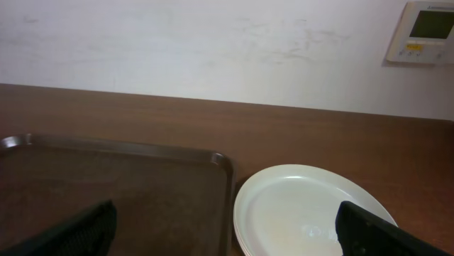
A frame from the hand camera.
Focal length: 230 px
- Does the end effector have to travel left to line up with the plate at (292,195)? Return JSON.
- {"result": false}
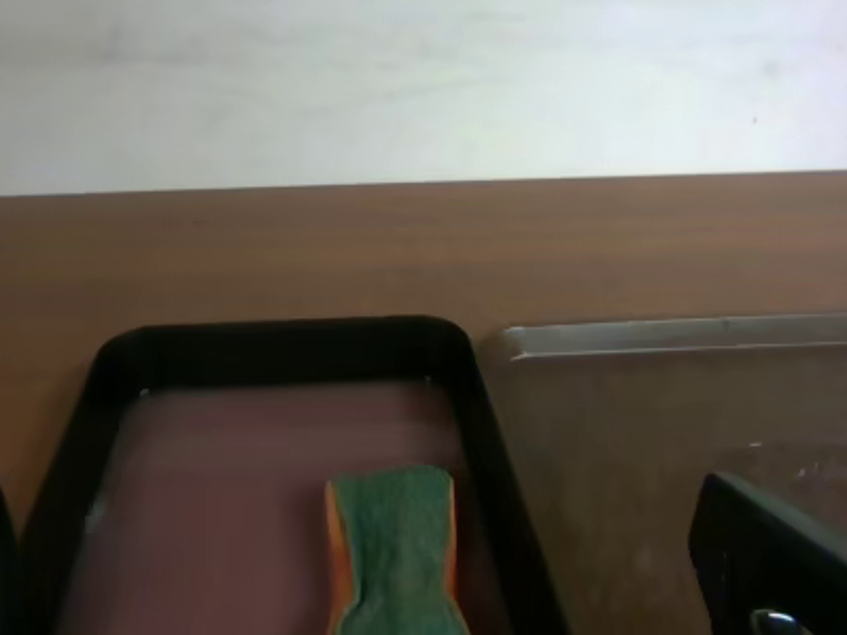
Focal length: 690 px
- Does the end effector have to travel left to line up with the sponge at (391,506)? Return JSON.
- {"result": false}
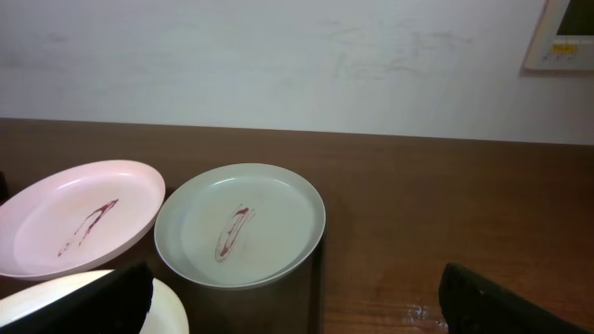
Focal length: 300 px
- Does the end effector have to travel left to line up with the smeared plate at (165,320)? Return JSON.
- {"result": true}
